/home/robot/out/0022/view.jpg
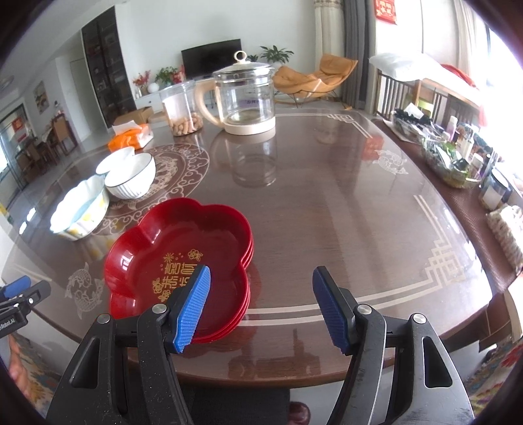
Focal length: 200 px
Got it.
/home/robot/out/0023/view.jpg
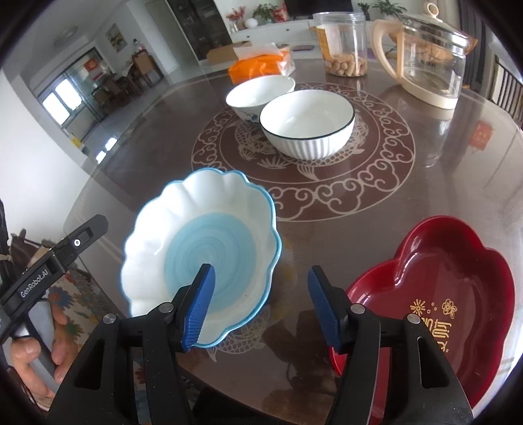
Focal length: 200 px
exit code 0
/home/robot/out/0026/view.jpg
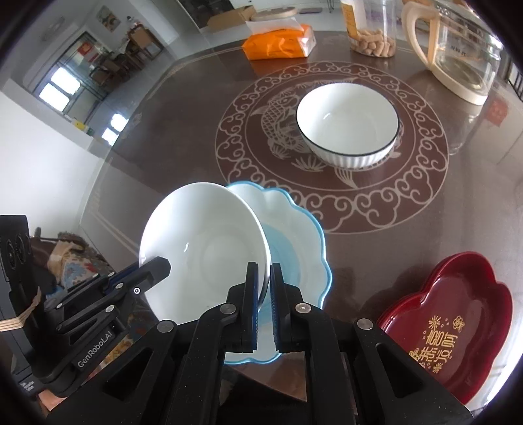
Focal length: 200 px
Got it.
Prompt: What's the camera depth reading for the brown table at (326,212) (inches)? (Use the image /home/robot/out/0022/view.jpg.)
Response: About 11.2 inches.

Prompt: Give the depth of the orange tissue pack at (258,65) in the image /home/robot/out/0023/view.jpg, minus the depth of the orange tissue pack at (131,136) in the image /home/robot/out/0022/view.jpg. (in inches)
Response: -5.2 inches.

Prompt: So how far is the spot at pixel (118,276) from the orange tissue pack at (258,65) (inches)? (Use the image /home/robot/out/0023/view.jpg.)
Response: About 20.1 inches.

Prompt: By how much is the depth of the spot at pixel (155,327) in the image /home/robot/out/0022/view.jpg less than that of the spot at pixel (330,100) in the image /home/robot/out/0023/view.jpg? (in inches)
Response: 6.2 inches.

